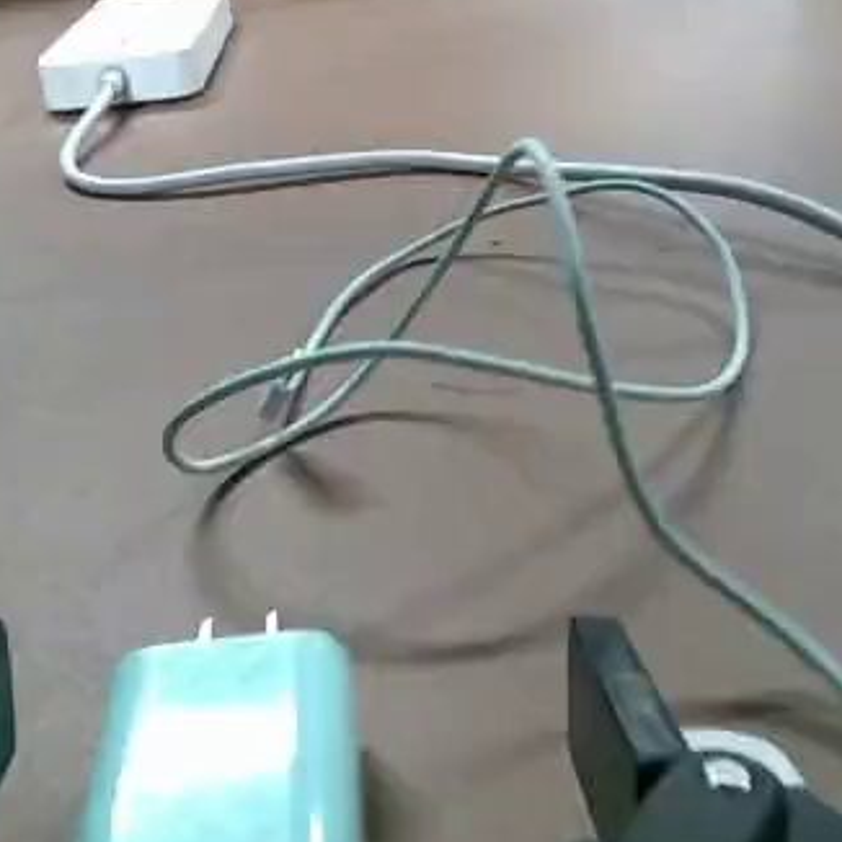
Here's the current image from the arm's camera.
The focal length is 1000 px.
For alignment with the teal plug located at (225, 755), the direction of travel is left.
